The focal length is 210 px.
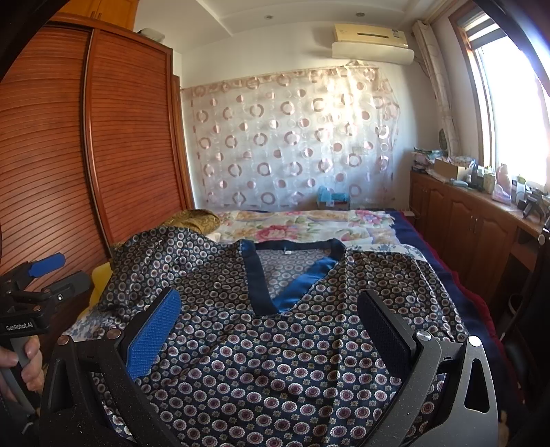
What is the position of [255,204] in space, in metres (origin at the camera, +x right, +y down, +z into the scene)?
(-0.151, -0.244, 2.261)

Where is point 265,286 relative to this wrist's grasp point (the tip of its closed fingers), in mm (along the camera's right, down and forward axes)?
(-9, 65, 221)

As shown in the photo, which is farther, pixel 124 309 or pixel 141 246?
pixel 141 246

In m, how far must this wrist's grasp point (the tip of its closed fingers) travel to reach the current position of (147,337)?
0.08

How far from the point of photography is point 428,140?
1640 mm

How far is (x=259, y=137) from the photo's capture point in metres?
2.00

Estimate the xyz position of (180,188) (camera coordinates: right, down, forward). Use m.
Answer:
(-0.612, -0.264, 1.353)

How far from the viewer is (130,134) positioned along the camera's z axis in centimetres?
84.6

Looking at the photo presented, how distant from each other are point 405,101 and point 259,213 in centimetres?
188.5

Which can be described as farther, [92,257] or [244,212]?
[244,212]

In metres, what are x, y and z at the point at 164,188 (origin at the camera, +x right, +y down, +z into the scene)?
(-0.651, -0.238, 1.174)

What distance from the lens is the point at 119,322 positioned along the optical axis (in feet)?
0.89

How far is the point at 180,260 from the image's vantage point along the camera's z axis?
41.2 centimetres

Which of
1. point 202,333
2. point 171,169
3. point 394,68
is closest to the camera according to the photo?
point 202,333

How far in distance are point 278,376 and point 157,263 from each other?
31.1cm

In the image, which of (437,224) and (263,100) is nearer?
(437,224)

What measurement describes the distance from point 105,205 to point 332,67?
7.168 feet

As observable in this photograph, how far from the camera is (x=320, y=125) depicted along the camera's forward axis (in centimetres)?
185.1

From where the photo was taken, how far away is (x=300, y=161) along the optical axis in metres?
2.02

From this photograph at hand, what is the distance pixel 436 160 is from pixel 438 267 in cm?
122.0

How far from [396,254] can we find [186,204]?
1.38 meters

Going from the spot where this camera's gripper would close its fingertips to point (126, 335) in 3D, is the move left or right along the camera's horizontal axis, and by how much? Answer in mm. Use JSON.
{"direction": "left", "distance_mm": 56}

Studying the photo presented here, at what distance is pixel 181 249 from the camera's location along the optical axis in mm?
424

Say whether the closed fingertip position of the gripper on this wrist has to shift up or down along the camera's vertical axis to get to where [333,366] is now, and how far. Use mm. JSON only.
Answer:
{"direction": "down", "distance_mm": 119}

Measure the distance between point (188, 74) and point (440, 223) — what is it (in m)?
2.94

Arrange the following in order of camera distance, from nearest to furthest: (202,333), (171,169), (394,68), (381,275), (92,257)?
(202,333) → (381,275) → (92,257) → (171,169) → (394,68)

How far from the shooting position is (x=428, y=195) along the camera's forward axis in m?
1.50
